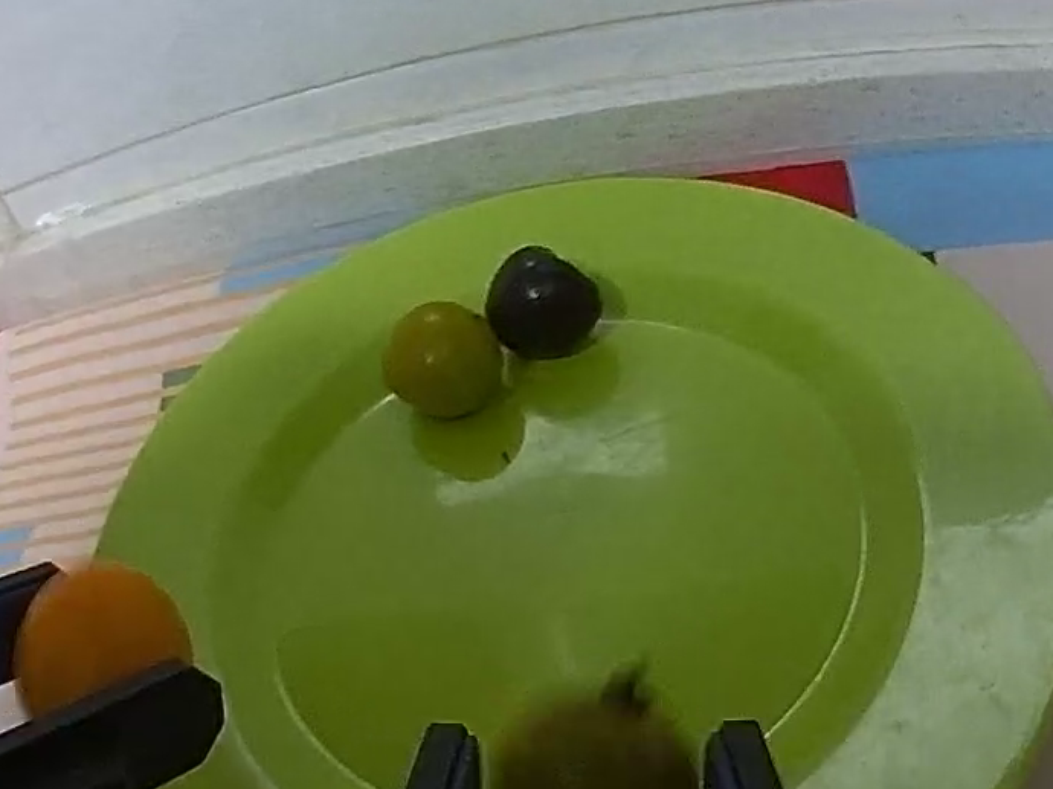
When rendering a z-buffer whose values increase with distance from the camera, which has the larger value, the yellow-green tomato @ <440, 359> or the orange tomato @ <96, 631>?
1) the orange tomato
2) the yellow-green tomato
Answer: 2
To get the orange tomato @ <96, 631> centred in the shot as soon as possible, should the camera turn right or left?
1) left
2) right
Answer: 1
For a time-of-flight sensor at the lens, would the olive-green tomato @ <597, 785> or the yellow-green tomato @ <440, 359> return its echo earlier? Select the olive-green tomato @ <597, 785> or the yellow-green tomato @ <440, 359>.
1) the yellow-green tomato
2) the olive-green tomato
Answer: 2
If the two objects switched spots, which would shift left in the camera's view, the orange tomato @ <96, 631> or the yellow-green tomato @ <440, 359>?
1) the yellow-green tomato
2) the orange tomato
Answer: 1
